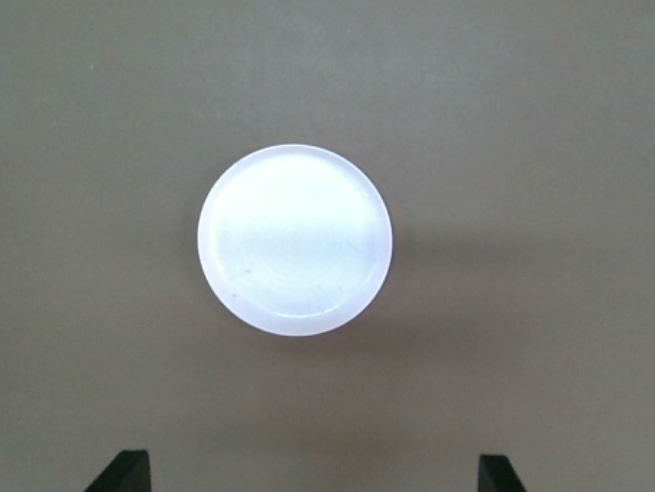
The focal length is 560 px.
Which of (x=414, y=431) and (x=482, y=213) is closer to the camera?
(x=482, y=213)

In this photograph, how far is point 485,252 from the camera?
545 mm

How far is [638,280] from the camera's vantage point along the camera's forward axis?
54.2 cm

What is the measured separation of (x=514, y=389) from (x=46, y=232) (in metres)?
0.496

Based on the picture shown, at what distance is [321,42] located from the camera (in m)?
0.518

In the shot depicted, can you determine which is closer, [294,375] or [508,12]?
[508,12]

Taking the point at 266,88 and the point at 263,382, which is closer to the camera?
the point at 266,88

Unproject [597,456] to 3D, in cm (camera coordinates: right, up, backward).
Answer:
(29.0, -22.6, -57.5)

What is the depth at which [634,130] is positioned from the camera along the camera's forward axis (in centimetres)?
51.8

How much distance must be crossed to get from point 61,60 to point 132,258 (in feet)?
0.635

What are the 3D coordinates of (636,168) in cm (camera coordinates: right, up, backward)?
(29.8, 7.5, -52.4)

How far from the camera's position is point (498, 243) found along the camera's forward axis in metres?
0.543

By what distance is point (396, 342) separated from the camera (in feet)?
1.852

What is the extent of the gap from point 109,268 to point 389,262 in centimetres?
27.8

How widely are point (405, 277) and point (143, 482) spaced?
1.397ft

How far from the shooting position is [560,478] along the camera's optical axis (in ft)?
1.908

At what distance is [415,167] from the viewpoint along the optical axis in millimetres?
534

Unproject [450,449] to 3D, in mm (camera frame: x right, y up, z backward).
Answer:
(131, -216, -581)

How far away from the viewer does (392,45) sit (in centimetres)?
51.6

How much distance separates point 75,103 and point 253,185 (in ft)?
0.598

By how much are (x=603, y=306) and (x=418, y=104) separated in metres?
0.274
